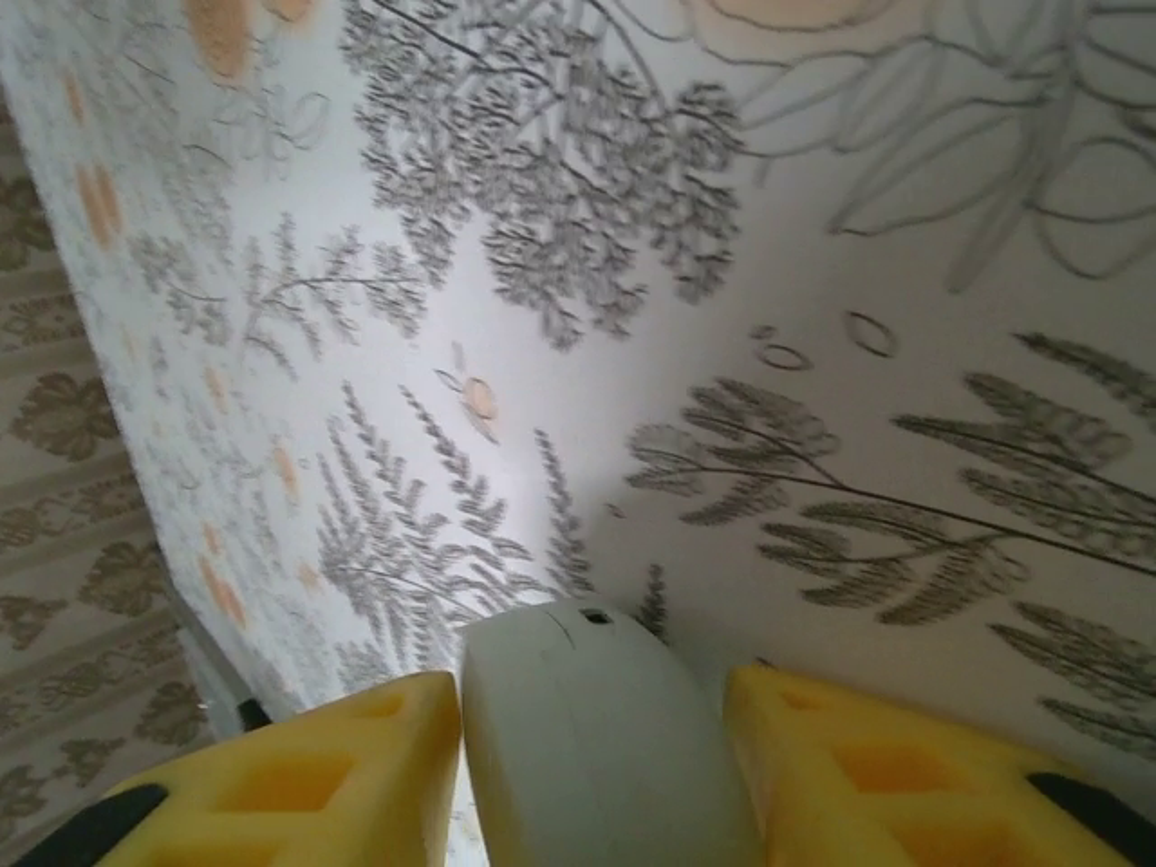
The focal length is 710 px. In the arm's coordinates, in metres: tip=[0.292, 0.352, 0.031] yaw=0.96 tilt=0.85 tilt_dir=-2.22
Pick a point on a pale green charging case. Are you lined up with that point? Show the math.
Pale green charging case: at (580, 741)
Going straight down, the gripper lands at: (592, 701)
Offset right in the picture ≈ 0.009 m
Offset up in the picture ≈ 0.006 m, ignoring height (the point only appears below the landing spot because of the viewpoint)
Picture right, in the arm's axes = (cos(yaw), sin(yaw)) = (cos(0.96), sin(0.96)) = (0.574, 0.819)
Picture up, in the arm's axes = (-sin(yaw), cos(yaw)) = (-0.819, 0.574)
Move = offset right × picture right + offset up × picture up = 0.009 × (0.574, 0.819) + 0.006 × (-0.819, 0.574) = (0.000, 0.011) m
Goal = tip + move = (0.292, 0.352) + (0.000, 0.011) = (0.292, 0.363) m
Distance to move = √(0.000² + 0.011²) = 0.011 m
Lined up (within 0.02 m)? 0.011 < 0.02, so yes
